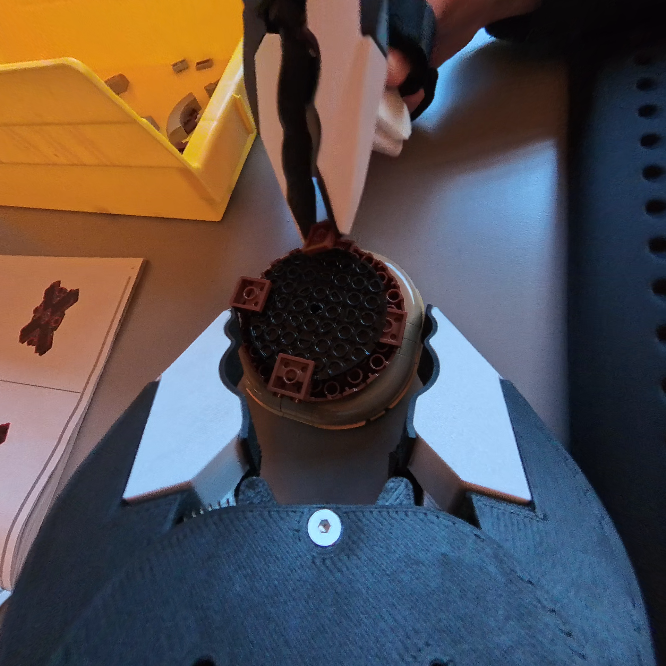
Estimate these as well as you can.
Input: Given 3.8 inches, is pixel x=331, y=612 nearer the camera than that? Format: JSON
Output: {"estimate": true}
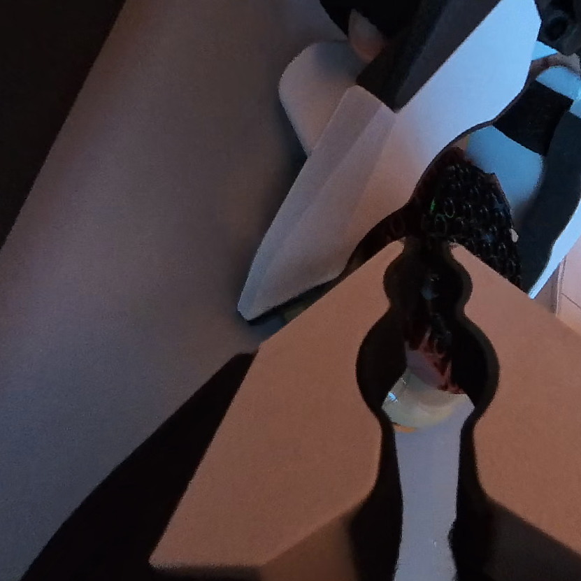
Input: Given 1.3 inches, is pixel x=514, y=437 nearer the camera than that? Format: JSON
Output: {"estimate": false}
